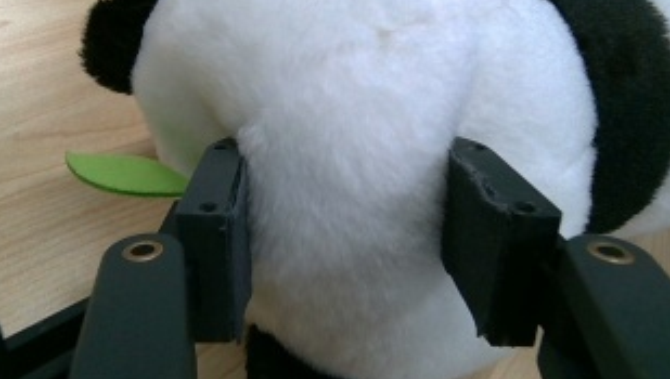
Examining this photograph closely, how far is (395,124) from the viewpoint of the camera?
0.286ft

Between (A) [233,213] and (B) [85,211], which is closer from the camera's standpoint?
(A) [233,213]

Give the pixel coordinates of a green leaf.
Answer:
(124, 174)

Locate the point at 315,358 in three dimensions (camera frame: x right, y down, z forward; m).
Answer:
(-0.004, 0.034, 0.095)

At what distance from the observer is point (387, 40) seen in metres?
0.099

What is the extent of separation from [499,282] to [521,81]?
0.175 feet

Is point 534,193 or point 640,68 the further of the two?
point 640,68

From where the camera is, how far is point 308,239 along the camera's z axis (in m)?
0.085

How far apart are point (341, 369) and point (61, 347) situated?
52 millimetres

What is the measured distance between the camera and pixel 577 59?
126 mm

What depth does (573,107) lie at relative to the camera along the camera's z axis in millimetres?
111

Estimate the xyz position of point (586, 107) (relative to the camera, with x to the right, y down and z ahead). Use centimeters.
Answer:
(6.0, -2.0, 11.6)

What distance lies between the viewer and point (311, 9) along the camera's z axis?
0.278 ft

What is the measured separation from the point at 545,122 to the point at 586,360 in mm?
58

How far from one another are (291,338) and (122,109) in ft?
0.424

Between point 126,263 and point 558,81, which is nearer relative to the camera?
point 126,263

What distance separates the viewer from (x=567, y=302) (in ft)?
0.211

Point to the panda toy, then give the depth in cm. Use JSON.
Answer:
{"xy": [402, 124], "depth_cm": 8.8}

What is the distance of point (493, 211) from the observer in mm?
75
